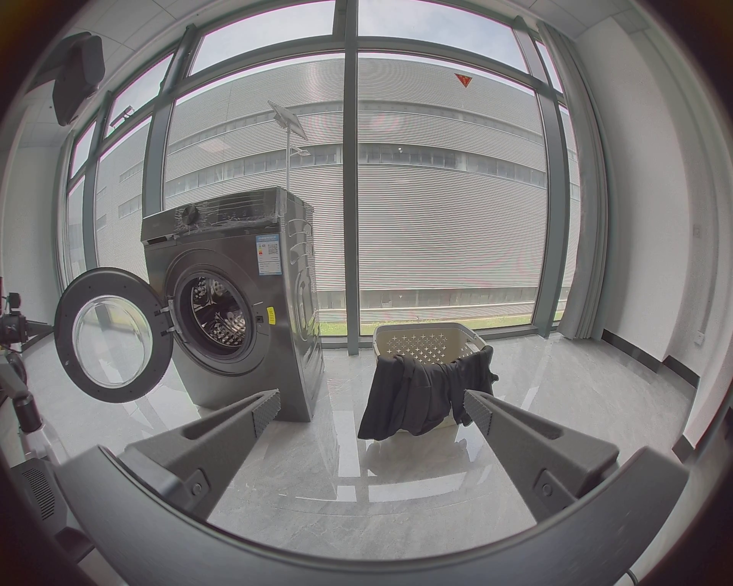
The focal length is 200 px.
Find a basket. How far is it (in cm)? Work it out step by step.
Position in the image: (426, 342)
Endpoints: (372, 345), (485, 342)
Apparent size = √((485 - 372)² + (345 - 342)²) = 113 px
Actual size ≈ 41.6 cm
Depth = focal length · actual size / apparent size = 200 · 41.6 / 113 = 73.6 cm
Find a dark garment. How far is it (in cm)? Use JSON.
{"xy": [410, 395], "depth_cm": 50.7}
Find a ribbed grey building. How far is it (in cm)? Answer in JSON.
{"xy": [454, 168], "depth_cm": 102.2}
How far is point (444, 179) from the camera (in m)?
1.044
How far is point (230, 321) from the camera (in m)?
0.629
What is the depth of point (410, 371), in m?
0.510
